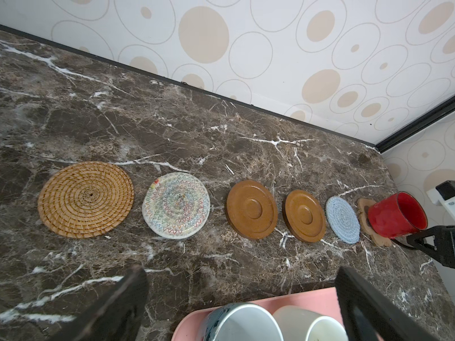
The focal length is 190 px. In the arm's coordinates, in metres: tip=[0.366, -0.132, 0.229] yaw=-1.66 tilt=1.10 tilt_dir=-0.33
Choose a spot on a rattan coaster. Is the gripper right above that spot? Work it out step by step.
Rattan coaster: pixel (86, 195)
Going straight down, the gripper lands at: (172, 297)
Gap right in the picture ≈ -0.137 m
Gap up in the picture ≈ 0.113 m
Picture right, in the arm's axes = (cos(yaw), sin(yaw)) = (cos(-1.66), sin(-1.66)) = (-0.089, -0.996)
Picture up, in the arm's axes = (-sin(yaw), cos(yaw)) = (0.996, -0.089)
Move = gap right * picture right + gap up * picture up = -0.137 * (-0.089, -0.996) + 0.113 * (0.996, -0.089) = (0.125, 0.126) m
Goal = tip + move = (0.366, -0.132) + (0.125, 0.126) = (0.491, -0.006) m
Distance to move = sqrt(0.125^2 + 0.126^2) = 0.177 m
Lined up (within 0.02 m)? 0.177 >= 0.02, so no
